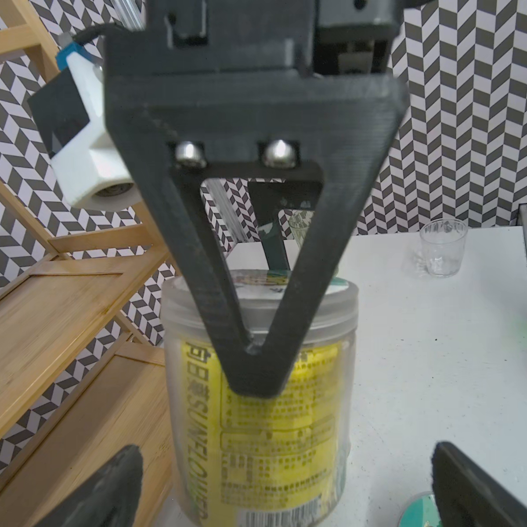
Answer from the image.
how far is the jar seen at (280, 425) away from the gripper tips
7 mm.
